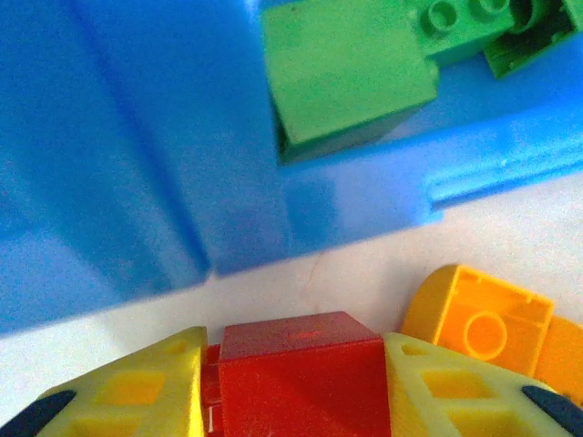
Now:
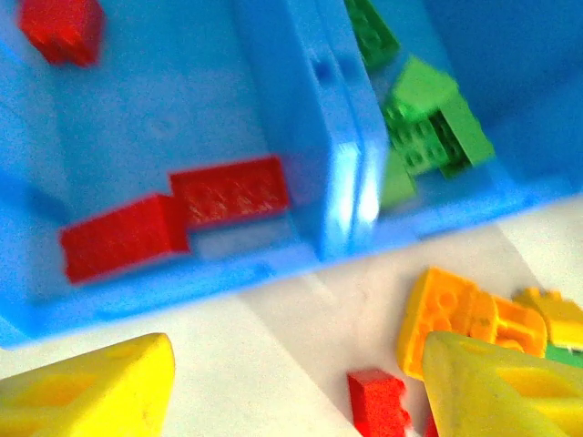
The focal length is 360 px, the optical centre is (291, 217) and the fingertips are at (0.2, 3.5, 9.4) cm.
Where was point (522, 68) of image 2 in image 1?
out of view
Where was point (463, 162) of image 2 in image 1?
[542, 33]
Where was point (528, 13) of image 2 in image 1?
out of view
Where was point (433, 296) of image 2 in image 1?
[457, 327]
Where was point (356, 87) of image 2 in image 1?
out of view
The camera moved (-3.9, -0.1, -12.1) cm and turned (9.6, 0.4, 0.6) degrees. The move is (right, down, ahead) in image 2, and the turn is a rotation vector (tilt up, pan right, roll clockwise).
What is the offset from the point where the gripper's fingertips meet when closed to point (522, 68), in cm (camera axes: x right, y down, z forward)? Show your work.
Same point in image 1: out of view, so can't triangulate
Depth: about 21.6 cm
Right of the camera: about 14.0 cm
Down from the camera: about -9.1 cm
From the fingertips = (right, down, depth) - fingertips = (14.0, -9.1, 21.6) - (0.2, 3.5, 9.4) = (13.8, -12.6, 12.2) cm
Would closing now pinch that exact spot? no
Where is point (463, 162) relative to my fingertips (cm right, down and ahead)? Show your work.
Same point in image 1: (542, 33)
Lens distortion: small
Corrected for the turn = (542, 33) rotated by (-9.6, -0.4, -0.6) degrees = (520, 102)
Parallax in y = 102 - 162 = -60 px
Pixels from centre = 102 - 217 = -115 px
Depth = (focal length * move down - pixels from centre * move ahead) / parallax = (360 * (-0.1) - (-115) * (-12.1)) / (-60) = (-36 - 1391.5) / (-60) = -1427.5 / (-60) = 23.8 cm
Right of the camera = (x - centre x) * depth / focal length = (463 - 291) * 23.8 / 360 = 11.4 cm
Down from the camera = (y - centre y) * depth / focal length = (162 - 217) * 23.8 / 360 = -3.6 cm
From the fingertips = (right, down, depth) - fingertips = (11.4, -3.6, 23.8) - (0.2, 3.5, 9.4) = (11.2, -7.1, 14.4) cm
Would closing now pinch that exact spot? no
